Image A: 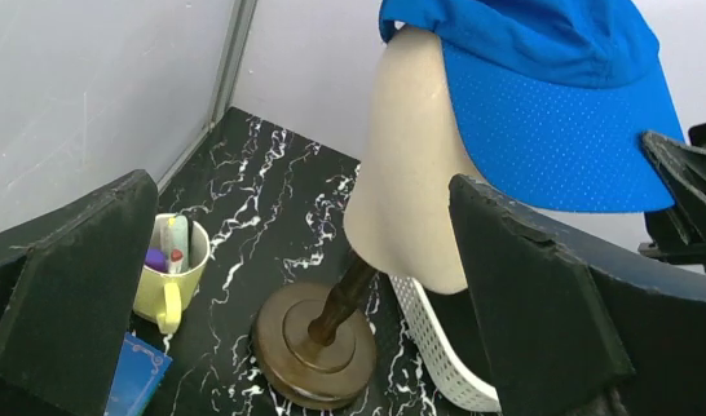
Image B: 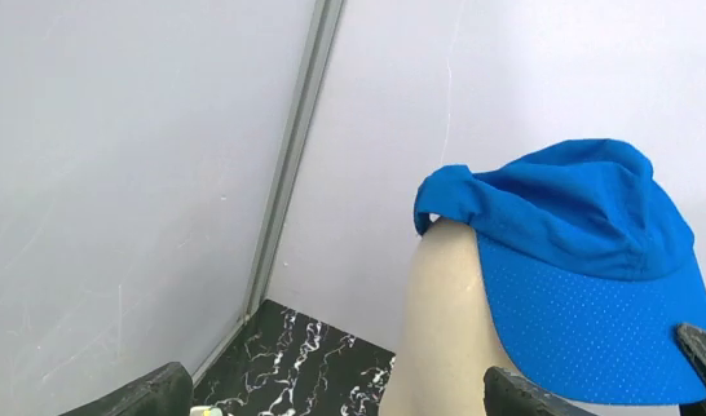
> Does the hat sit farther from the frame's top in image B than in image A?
yes
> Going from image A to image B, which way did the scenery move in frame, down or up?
down
